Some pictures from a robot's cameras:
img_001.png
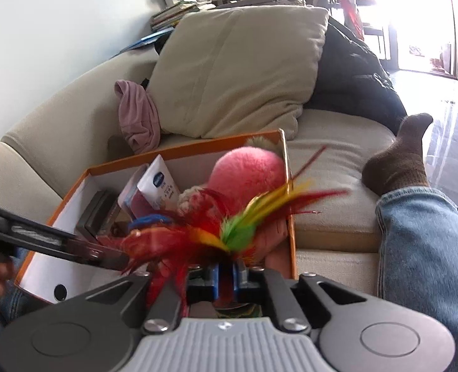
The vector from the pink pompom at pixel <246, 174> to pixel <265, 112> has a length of 25.3 centimetres.
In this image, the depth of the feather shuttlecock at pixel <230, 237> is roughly 11.4 centimetres.
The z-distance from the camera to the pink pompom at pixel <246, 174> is 20.5 centimetres.
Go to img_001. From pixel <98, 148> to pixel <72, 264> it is 32.4 centimetres.
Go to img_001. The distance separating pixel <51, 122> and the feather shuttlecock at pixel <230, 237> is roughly 54.5 centimetres.
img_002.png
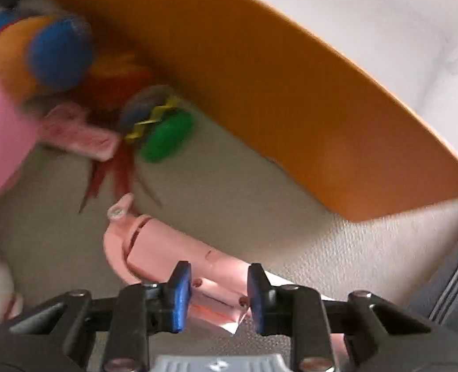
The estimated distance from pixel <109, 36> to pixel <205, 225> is 15.0 centimetres.
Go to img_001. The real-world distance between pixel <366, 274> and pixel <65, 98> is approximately 70.0 centimetres.
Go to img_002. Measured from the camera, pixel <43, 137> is 21.5 centimetres away.
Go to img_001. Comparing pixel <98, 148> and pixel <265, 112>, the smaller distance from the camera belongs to pixel <265, 112>.
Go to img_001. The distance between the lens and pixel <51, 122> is 42.1 centimetres.
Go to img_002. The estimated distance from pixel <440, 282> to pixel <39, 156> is 29.7 centimetres.
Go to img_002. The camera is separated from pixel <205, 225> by 22.2 centimetres.
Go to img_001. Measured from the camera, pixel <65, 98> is 46.4 centimetres away.
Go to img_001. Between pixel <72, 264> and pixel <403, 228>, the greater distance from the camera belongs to pixel <72, 264>.
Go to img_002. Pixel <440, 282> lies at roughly 17.0 centimetres from the camera.
